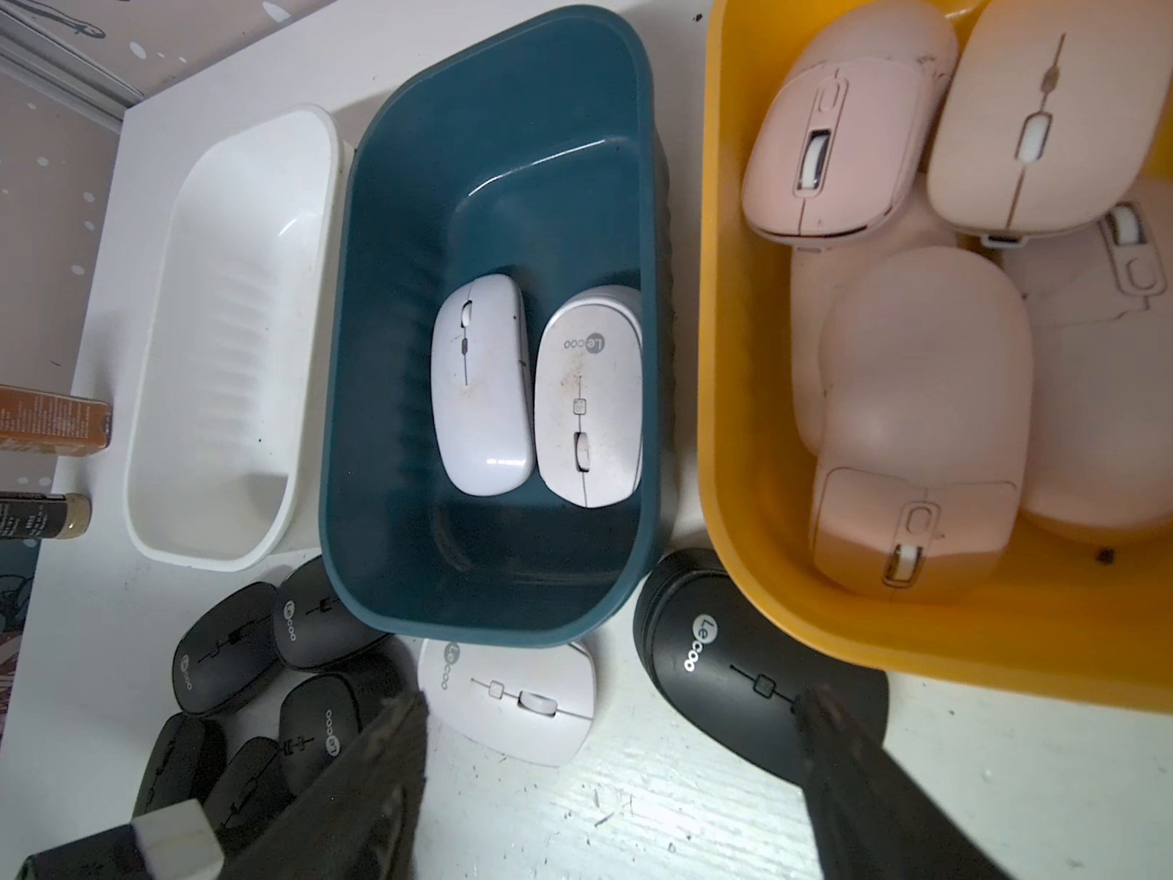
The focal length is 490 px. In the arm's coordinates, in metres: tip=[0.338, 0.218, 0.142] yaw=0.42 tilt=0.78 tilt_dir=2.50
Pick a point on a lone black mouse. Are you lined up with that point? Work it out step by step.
Lone black mouse: at (723, 655)
Where the gripper would land if lowered vertically: (731, 634)
Gap right in the picture ≈ -0.003 m
Gap up in the picture ≈ -0.007 m
Picture right, in the arm's axes = (cos(yaw), sin(yaw)) = (cos(0.42), sin(0.42)) = (0.913, 0.408)
Picture up, in the arm's axes = (-sin(yaw), cos(yaw)) = (-0.408, 0.913)
Move = gap right · picture right + gap up · picture up = -0.003 · (0.913, 0.408) + (-0.007) · (-0.408, 0.913) = (0.000, -0.008) m
New position = tip + move = (0.338, 0.218) + (0.000, -0.008) = (0.338, 0.210) m
Length of the move = √(0.000² + (-0.008)²) = 0.008 m
Lined up (within 0.02 m)? 0.008 < 0.02, so yes
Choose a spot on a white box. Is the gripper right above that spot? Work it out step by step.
White box: at (221, 345)
Where the gripper would land if lowered vertically: (731, 634)
Gap right in the picture ≈ -0.348 m
Gap up in the picture ≈ 0.152 m
Picture right, in the arm's axes = (cos(yaw), sin(yaw)) = (cos(0.42), sin(0.42)) = (0.913, 0.408)
Picture up, in the arm's axes = (-sin(yaw), cos(yaw)) = (-0.408, 0.913)
Move = gap right · picture right + gap up · picture up = -0.348 · (0.913, 0.408) + 0.152 · (-0.408, 0.913) = (-0.380, -0.003) m
New position = tip + move = (0.338, 0.218) + (-0.380, -0.003) = (-0.042, 0.215) m
Length of the move = √((-0.380)² + (-0.003)²) = 0.380 m
Lined up (within 0.02 m)? 0.380 ≥ 0.02, so no
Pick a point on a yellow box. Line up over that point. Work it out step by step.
Yellow box: at (752, 595)
Where the gripper would land if lowered vertically: (731, 634)
Gap right in the picture ≈ 0.015 m
Gap up in the picture ≈ 0.016 m
Picture right, in the arm's axes = (cos(yaw), sin(yaw)) = (cos(0.42), sin(0.42)) = (0.913, 0.408)
Picture up, in the arm's axes = (-sin(yaw), cos(yaw)) = (-0.408, 0.913)
Move = gap right · picture right + gap up · picture up = 0.015 · (0.913, 0.408) + 0.016 · (-0.408, 0.913) = (0.007, 0.021) m
New position = tip + move = (0.338, 0.218) + (0.007, 0.021) = (0.345, 0.239) m
Length of the move = √(0.007² + 0.021²) = 0.022 m
Lined up to begin with (within 0.02 m)? 0.022 ≥ 0.02, so no
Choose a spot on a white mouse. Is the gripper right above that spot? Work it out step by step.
White mouse: at (517, 697)
Where the gripper would land if lowered vertically: (731, 634)
Gap right in the picture ≈ -0.096 m
Gap up in the picture ≈ -0.033 m
Picture right, in the arm's axes = (cos(yaw), sin(yaw)) = (cos(0.42), sin(0.42)) = (0.913, 0.408)
Picture up, in the arm's axes = (-sin(yaw), cos(yaw)) = (-0.408, 0.913)
Move = gap right · picture right + gap up · picture up = -0.096 · (0.913, 0.408) + (-0.033) · (-0.408, 0.913) = (-0.074, -0.069) m
New position = tip + move = (0.338, 0.218) + (-0.074, -0.069) = (0.264, 0.149) m
Length of the move = √((-0.074)² + (-0.069)²) = 0.101 m
Lined up (within 0.02 m)? 0.101 ≥ 0.02, so no
